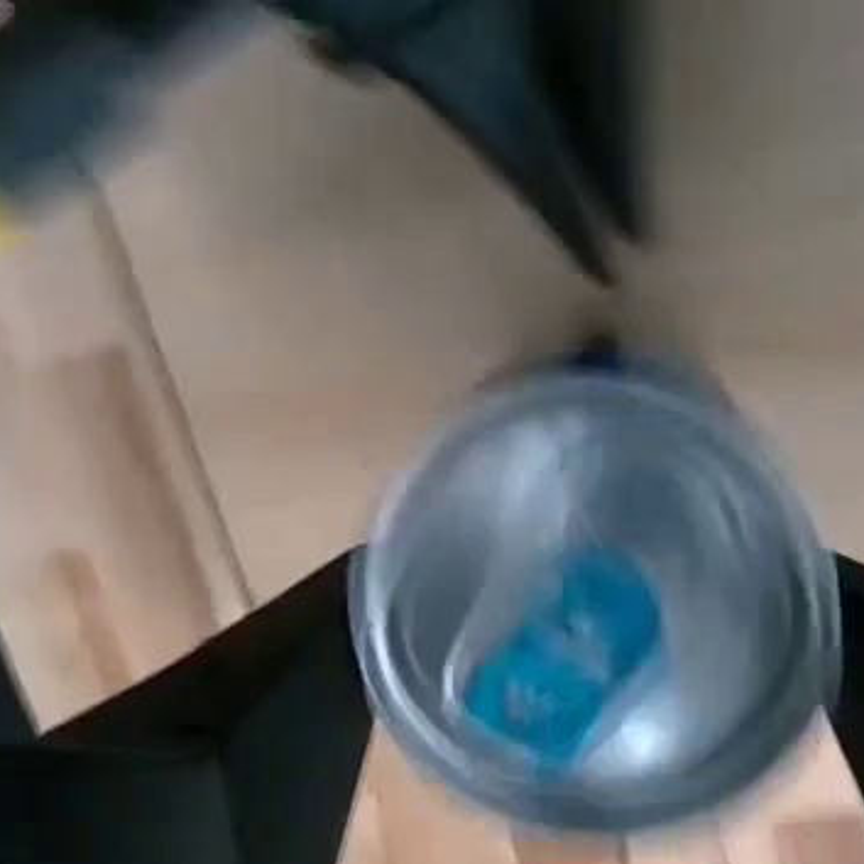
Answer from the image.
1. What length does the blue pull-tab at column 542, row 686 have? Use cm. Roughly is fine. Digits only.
2
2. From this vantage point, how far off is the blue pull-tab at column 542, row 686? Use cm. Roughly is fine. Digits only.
8
